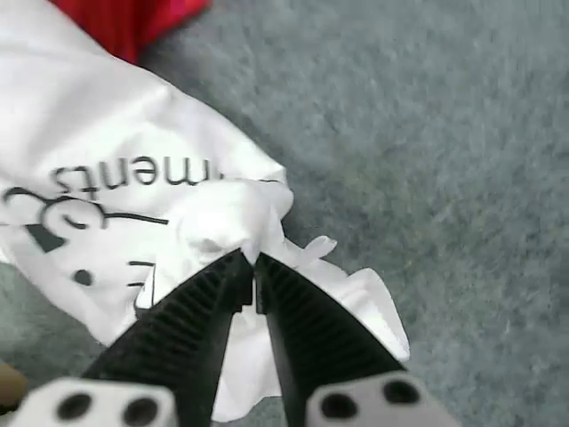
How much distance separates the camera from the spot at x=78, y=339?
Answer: About 24.0 centimeters.
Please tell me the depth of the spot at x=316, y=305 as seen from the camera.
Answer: About 10.6 centimeters.
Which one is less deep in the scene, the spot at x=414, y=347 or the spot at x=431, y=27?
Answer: The spot at x=431, y=27.
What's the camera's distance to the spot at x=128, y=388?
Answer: About 7.6 centimeters.
